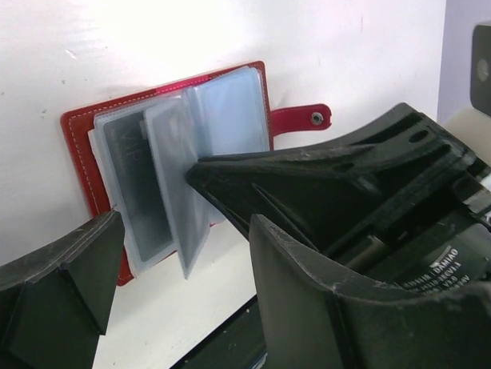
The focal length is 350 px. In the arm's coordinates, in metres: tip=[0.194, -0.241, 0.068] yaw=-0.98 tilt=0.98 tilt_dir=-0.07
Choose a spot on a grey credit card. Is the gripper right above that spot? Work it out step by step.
Grey credit card: pixel (124, 129)
Where the gripper would land: (120, 197)
Gap right in the image: about 0.003 m
Gap up in the image: about 0.037 m
Image right, in the arm's axes = (cos(yaw), sin(yaw)) = (cos(-0.98), sin(-0.98)) = (0.557, -0.830)
Image up, in the arm's axes = (-sin(yaw), cos(yaw)) = (0.830, 0.557)
Move = gap right * image right + gap up * image up = 0.003 * (0.557, -0.830) + 0.037 * (0.830, 0.557) = (0.032, 0.018) m
Goal = tip + move = (0.194, -0.241) + (0.032, 0.018) = (0.226, -0.223) m
Distance to move = sqrt(0.032^2 + 0.018^2) = 0.037 m
Lined up (within 0.02 m)? 0.037 >= 0.02, so no
